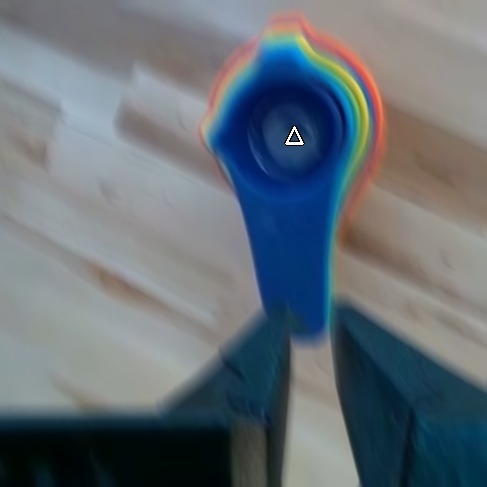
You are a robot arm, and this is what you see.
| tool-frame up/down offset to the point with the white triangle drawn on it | up 3.1 centimeters |
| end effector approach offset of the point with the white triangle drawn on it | 11.4 centimeters |
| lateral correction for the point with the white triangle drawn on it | left 0.1 centimeters |
